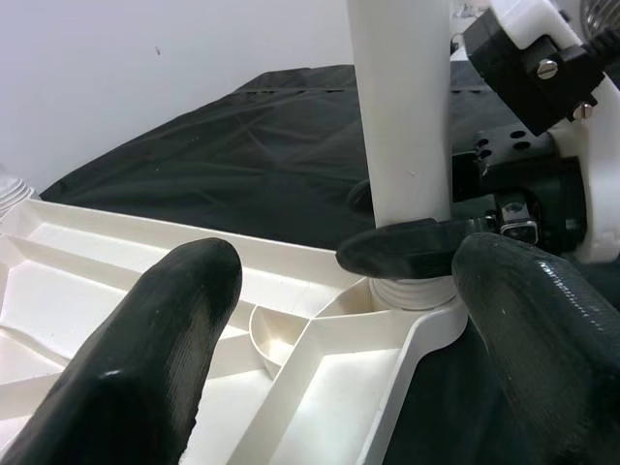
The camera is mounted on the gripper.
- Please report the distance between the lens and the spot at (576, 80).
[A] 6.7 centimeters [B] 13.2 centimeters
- B
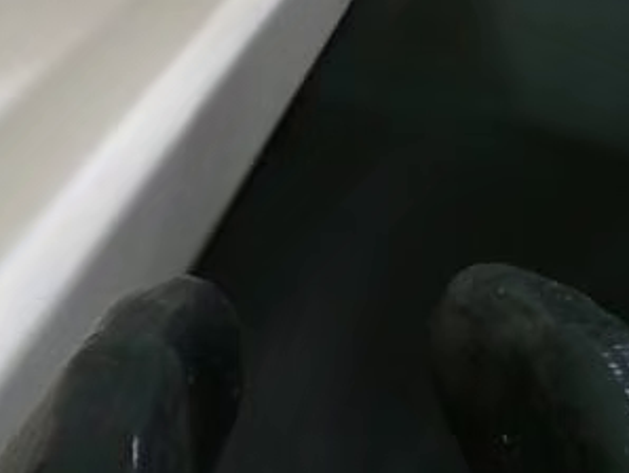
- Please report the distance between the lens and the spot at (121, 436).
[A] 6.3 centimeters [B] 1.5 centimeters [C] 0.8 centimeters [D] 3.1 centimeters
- A
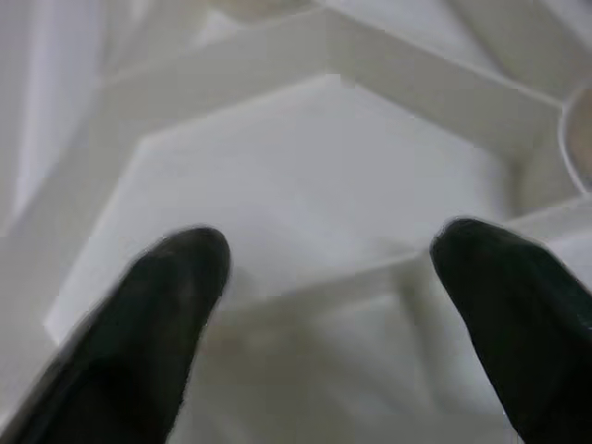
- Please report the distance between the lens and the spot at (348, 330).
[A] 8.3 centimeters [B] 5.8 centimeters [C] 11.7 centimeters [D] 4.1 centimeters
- C
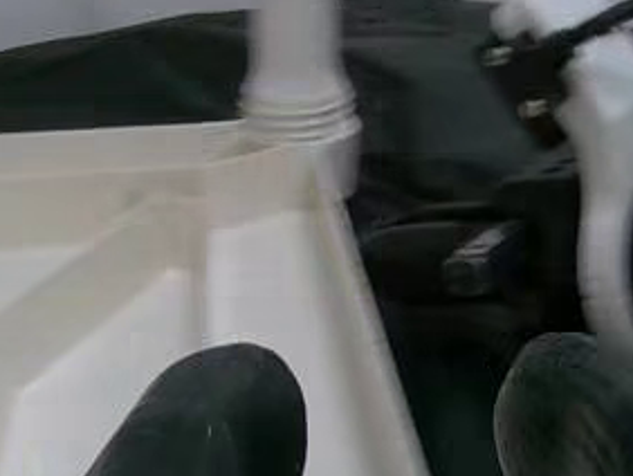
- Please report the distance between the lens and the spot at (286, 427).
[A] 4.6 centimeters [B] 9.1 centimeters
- B
